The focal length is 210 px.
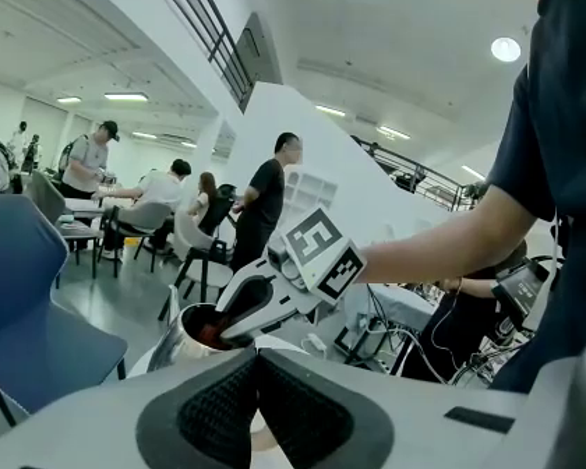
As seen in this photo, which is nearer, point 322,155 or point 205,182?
point 205,182

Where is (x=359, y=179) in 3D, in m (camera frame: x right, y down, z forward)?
(1.416, -1.169, 4.439)

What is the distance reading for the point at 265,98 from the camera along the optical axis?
445.0 cm

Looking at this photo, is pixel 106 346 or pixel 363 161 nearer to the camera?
pixel 106 346

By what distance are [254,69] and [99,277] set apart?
25.365 feet

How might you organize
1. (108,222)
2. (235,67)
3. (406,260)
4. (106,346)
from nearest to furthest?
(406,260) < (106,346) < (108,222) < (235,67)

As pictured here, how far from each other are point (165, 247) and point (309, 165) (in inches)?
125.98

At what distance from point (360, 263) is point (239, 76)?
18.219ft

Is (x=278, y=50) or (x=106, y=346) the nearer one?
(x=106, y=346)

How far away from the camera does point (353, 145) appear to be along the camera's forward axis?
4.405 metres

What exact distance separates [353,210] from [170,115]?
4910 mm

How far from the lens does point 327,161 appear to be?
4.377 m

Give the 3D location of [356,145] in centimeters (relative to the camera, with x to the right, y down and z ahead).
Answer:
(139.3, -190.4, 441.0)

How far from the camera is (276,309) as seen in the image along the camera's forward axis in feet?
0.760

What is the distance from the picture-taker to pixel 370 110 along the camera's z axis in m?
7.583

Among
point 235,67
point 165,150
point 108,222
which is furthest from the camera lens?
point 165,150

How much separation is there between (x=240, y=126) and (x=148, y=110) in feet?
8.615

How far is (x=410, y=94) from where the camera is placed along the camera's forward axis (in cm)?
595.1

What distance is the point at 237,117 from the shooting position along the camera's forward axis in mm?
4392

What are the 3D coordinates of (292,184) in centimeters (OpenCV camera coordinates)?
(-0.3, -103.3, 437.0)

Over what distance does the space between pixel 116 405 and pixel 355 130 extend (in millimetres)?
10469

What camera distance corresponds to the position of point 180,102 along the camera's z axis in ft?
12.589

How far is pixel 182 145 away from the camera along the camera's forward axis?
6.015 meters
